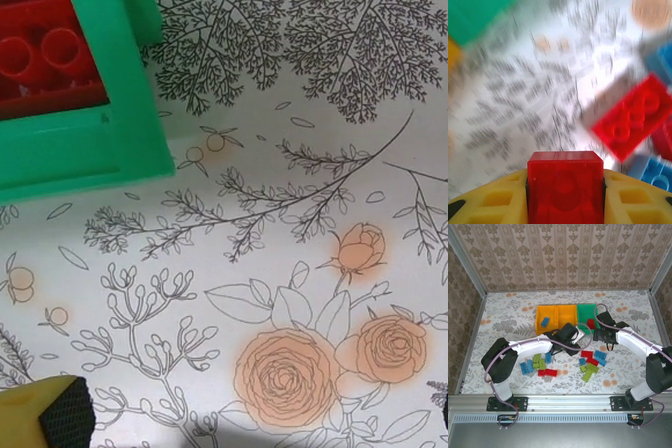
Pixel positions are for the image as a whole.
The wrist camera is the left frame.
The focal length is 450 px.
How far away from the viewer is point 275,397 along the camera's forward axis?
170mm

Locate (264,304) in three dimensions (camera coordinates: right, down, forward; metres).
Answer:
(0.015, 0.030, 0.170)

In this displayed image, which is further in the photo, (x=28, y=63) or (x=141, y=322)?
(x=141, y=322)

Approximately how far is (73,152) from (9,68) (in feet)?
0.14

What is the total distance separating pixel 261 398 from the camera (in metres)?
0.17

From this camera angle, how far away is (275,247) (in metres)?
0.17

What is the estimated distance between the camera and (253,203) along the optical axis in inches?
6.67

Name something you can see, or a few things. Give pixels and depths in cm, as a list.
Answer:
- green container (29, 158): 13.7 cm

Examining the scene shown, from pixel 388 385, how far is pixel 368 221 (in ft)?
0.21

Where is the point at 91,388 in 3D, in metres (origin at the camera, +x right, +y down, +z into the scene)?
(-0.051, 0.063, 0.177)

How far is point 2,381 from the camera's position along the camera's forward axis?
181 mm

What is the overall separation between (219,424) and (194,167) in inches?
3.86

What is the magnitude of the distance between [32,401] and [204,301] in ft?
0.31

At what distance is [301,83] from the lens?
0.546ft

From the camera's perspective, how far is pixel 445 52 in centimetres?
16.1

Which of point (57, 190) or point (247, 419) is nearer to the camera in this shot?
point (57, 190)

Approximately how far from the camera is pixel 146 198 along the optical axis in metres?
0.17

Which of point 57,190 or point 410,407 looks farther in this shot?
point 410,407
